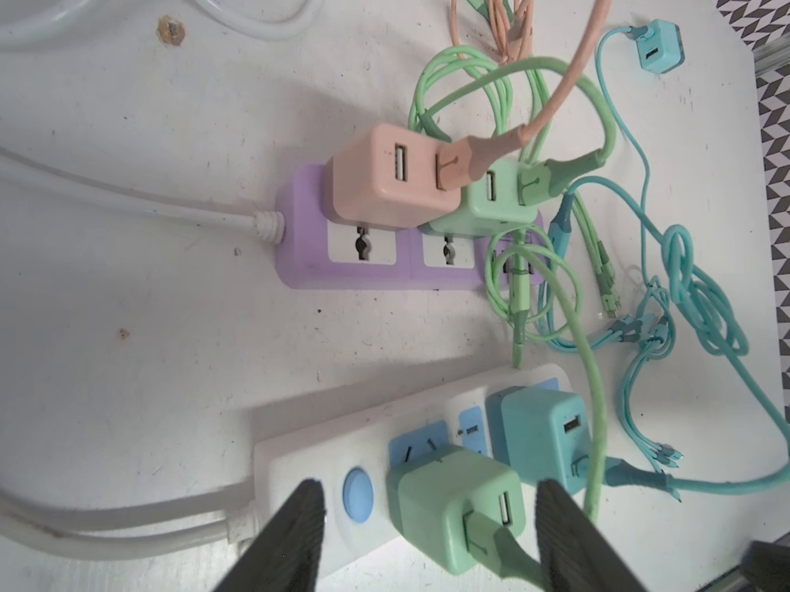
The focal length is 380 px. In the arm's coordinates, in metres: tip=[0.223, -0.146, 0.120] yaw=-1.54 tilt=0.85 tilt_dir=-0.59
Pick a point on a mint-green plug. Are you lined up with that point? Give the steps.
Mint-green plug: pixel (453, 506)
Spot straight below the gripper: (313, 447)
Error right in the picture: about 0.039 m
Error up in the picture: about -0.015 m
Picture right, in the arm's axes = (cos(yaw), sin(yaw)) = (cos(-1.54), sin(-1.54)) = (0.031, -1.000)
Picture up, in the arm's axes = (-sin(yaw), cos(yaw)) = (1.000, 0.031)
Move = error right * picture right + error up * picture up = 0.039 * (0.031, -1.000) + (-0.015) * (1.000, 0.031) = (-0.014, -0.039) m
New position = tip + move = (0.223, -0.146) + (-0.014, -0.039) = (0.209, -0.185) m
Length of the move = sqrt((-0.014)^2 + (-0.039)^2) = 0.041 m
Lined up (within 0.02 m)? 0.041 >= 0.02, so no
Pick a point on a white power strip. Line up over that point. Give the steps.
White power strip: pixel (307, 442)
Spot straight below the gripper: (313, 447)
Error right in the picture: about -0.002 m
Error up in the picture: about 0.002 m
Picture right, in the arm's axes = (cos(yaw), sin(yaw)) = (cos(-1.54), sin(-1.54)) = (0.031, -1.000)
Picture up, in the arm's axes = (-sin(yaw), cos(yaw)) = (1.000, 0.031)
Move = error right * picture right + error up * picture up = -0.002 * (0.031, -1.000) + 0.002 * (1.000, 0.031) = (0.002, 0.002) m
New position = tip + move = (0.223, -0.146) + (0.002, 0.002) = (0.225, -0.144) m
Length of the move = sqrt(0.002^2 + 0.002^2) = 0.003 m
Already lined up (within 0.02 m)? 0.003 < 0.02, so yes
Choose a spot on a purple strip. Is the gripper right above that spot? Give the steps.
Purple strip: pixel (348, 271)
Spot straight below the gripper: (313, 447)
Error right in the picture: about 0.011 m
Error up in the picture: about 0.071 m
Picture right, in the arm's axes = (cos(yaw), sin(yaw)) = (cos(-1.54), sin(-1.54)) = (0.031, -1.000)
Picture up, in the arm's axes = (-sin(yaw), cos(yaw)) = (1.000, 0.031)
Move = error right * picture right + error up * picture up = 0.011 * (0.031, -1.000) + 0.071 * (1.000, 0.031) = (0.071, -0.009) m
New position = tip + move = (0.223, -0.146) + (0.071, -0.009) = (0.294, -0.155) m
Length of the move = sqrt(0.071^2 + (-0.009)^2) = 0.072 m
Lined up (within 0.02 m)? 0.072 >= 0.02, so no
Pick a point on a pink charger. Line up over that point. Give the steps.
Pink charger: pixel (390, 182)
Spot straight below the gripper: (313, 447)
Error right in the picture: about 0.006 m
Error up in the picture: about 0.092 m
Picture right, in the arm's axes = (cos(yaw), sin(yaw)) = (cos(-1.54), sin(-1.54)) = (0.031, -1.000)
Picture up, in the arm's axes = (-sin(yaw), cos(yaw)) = (1.000, 0.031)
Move = error right * picture right + error up * picture up = 0.006 * (0.031, -1.000) + 0.092 * (1.000, 0.031) = (0.092, -0.003) m
New position = tip + move = (0.223, -0.146) + (0.092, -0.003) = (0.315, -0.149) m
Length of the move = sqrt(0.092^2 + (-0.003)^2) = 0.092 m
Already lined up (within 0.02 m)? 0.092 >= 0.02, so no
